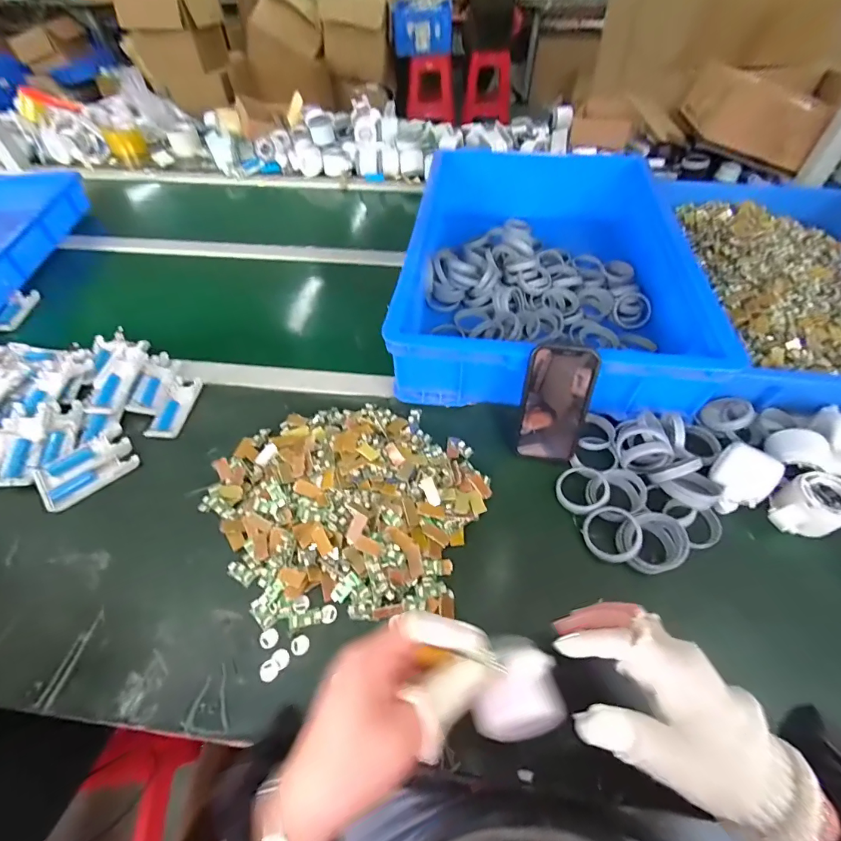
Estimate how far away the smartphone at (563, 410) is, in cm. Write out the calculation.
Opposite edges: (569, 346), (543, 459)
Physical size across the line of sight ≈ 13.6 cm
Apparent size = √((569 − 543)² + (459 − 346)²) = 116 px
Focal length ≈ 410 px
Depth = focal length × physical size ÷ apparent size = 410 × 13.6 ÷ 116 = 48.1 cm
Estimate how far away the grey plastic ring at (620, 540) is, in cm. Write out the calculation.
Opposite edges: (580, 534), (643, 534)
Physical size across the line of sight ≈ 6.7 cm
Apparent size = 643 − 580 = 63 px
Depth = focal length × physical size ÷ apparent size = 410 × 6.7 ÷ 63 = 43.6 cm
